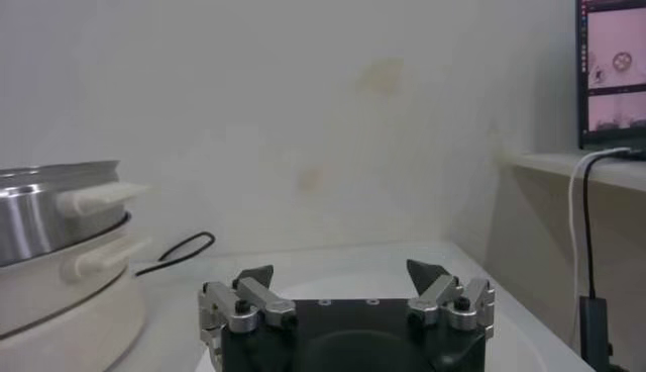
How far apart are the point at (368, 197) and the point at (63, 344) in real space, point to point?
They're about 502 millimeters apart.

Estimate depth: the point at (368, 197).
The point at (368, 197) sits about 661 millimeters away.

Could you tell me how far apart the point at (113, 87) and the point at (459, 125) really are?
665 millimeters

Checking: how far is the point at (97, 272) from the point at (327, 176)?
Looks like 420 millimeters.

